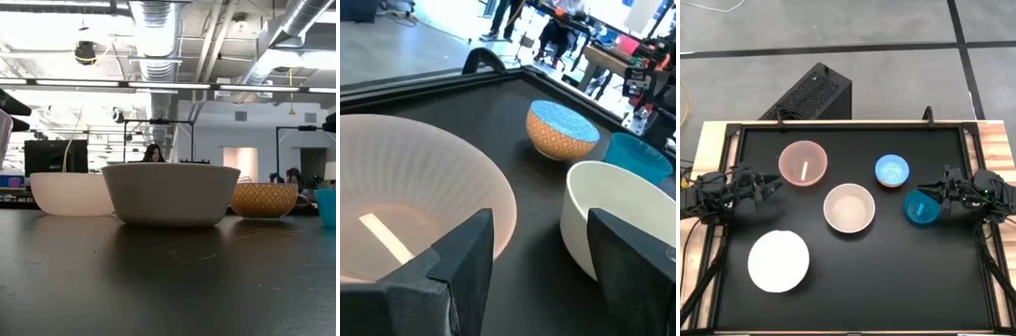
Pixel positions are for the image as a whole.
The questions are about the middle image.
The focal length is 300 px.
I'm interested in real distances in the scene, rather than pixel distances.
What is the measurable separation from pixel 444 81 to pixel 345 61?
1.927 metres

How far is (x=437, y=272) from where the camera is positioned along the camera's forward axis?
0.062 metres

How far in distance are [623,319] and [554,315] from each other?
7.69 inches

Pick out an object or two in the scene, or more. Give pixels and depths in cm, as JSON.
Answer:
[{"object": "pink bowl", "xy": [379, 210], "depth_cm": 27.1}]

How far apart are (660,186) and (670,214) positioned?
0.743 ft

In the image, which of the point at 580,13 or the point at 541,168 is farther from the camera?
the point at 580,13

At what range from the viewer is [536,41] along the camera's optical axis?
3215mm

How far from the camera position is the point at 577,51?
300.9cm

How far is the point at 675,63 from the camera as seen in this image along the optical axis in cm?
49.4

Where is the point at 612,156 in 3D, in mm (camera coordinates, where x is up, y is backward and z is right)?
(19, -497, 174)

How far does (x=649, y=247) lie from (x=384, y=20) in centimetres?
363.1

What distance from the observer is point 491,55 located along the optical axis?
0.627 m

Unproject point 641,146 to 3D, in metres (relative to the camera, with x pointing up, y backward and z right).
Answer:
(0.038, -0.537, 0.238)

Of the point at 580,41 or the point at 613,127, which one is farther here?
the point at 580,41

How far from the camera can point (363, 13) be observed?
272.8 cm

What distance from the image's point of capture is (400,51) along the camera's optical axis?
8.423ft

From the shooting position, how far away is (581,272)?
30.5 cm

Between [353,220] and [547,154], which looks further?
[547,154]
